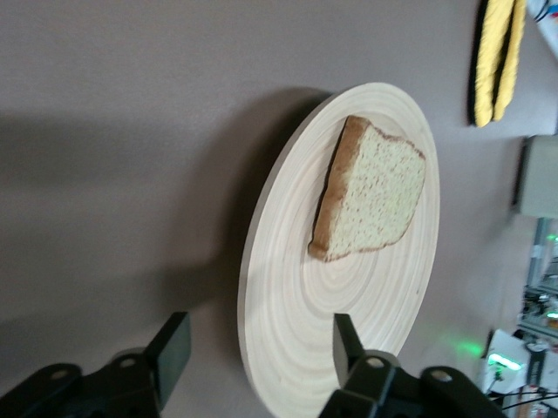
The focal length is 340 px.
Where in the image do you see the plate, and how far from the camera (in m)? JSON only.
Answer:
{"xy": [288, 348], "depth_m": 0.275}

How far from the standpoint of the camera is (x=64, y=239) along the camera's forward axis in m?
0.17

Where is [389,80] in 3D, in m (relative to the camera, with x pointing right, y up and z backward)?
(0.119, 0.147, -0.372)

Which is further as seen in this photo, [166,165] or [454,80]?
[454,80]

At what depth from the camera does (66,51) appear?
154 mm

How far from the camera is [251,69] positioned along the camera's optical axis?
23.3 centimetres

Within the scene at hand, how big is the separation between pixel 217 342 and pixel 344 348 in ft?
0.49

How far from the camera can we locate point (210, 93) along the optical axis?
0.21 metres

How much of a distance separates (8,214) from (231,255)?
5.28 inches

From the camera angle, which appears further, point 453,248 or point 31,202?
point 453,248

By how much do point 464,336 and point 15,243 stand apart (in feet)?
3.09

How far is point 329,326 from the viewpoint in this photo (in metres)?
0.33

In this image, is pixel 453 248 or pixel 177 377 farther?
pixel 453 248

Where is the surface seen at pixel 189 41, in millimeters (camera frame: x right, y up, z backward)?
(-54, 101, -197)

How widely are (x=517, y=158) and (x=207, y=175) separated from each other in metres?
1.08

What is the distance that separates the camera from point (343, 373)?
12.9cm

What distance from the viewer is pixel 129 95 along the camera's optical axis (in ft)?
0.58

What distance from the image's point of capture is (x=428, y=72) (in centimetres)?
44.2
